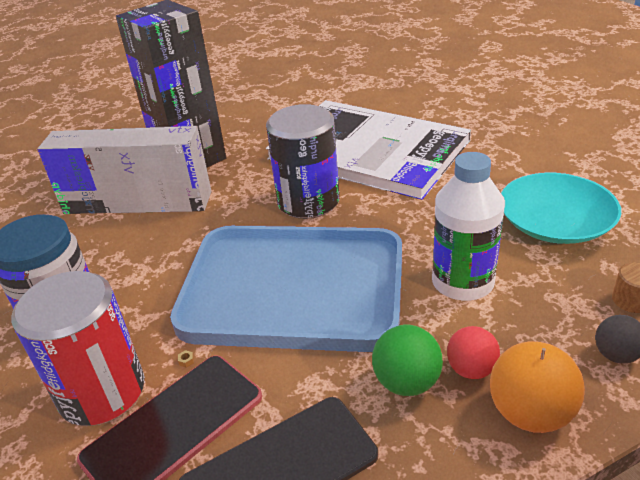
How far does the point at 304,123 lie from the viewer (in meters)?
0.669

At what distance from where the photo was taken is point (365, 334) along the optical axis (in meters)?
0.570

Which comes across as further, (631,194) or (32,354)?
(631,194)

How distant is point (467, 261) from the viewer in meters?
0.569

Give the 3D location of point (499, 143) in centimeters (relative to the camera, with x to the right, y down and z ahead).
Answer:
(23.3, -12.5, 82.0)

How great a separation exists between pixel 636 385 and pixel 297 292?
0.306 metres

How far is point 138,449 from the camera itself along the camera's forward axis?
48.7 cm

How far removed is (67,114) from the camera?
988mm

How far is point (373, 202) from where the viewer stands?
29.01 inches

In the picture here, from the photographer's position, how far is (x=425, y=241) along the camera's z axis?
0.673 meters

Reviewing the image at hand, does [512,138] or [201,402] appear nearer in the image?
[201,402]

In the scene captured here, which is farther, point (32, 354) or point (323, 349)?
point (323, 349)

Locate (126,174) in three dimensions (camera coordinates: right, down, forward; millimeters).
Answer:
(-222, -75, 724)

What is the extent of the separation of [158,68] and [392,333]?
423mm

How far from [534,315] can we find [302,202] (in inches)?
10.74

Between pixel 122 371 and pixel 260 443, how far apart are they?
0.125m

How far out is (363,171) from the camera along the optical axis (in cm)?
76.0
